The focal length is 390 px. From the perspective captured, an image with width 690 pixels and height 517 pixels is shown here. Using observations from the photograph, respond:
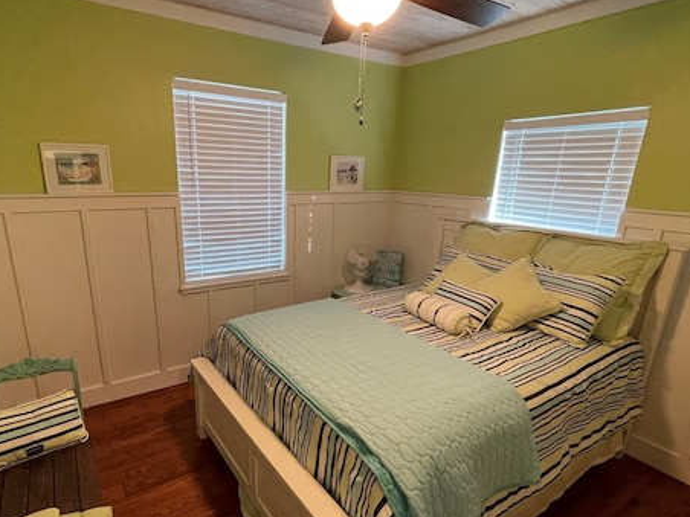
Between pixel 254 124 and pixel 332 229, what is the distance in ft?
3.40

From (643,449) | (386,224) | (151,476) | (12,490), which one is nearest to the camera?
(12,490)

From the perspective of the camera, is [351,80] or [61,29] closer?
[61,29]

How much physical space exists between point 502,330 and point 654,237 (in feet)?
3.12

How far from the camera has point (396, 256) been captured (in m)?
3.43

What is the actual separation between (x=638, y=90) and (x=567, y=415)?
1.74 meters

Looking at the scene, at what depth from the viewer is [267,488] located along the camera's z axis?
1470mm

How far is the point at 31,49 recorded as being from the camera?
1918mm

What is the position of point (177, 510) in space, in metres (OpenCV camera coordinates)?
(-0.79, 1.19, 1.65)

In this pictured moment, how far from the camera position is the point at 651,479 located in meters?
2.13

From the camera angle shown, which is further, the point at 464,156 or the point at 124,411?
the point at 464,156

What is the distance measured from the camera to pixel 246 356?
5.81ft

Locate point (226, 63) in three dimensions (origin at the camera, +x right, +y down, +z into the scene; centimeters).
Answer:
(-78, -124, 252)

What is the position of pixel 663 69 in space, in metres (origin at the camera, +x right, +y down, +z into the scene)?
(1.56, -0.92, 2.16)

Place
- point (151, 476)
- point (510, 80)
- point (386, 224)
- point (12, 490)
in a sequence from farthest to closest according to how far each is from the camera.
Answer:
point (386, 224), point (510, 80), point (151, 476), point (12, 490)

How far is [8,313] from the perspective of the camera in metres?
1.98

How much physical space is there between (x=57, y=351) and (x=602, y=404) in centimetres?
299

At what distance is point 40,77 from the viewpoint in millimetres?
1954

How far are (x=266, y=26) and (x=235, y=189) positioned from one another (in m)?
1.06

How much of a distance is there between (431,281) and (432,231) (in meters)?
0.81

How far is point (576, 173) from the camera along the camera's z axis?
8.32 ft

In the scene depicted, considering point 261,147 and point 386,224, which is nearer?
point 261,147

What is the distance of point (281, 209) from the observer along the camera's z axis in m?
2.99
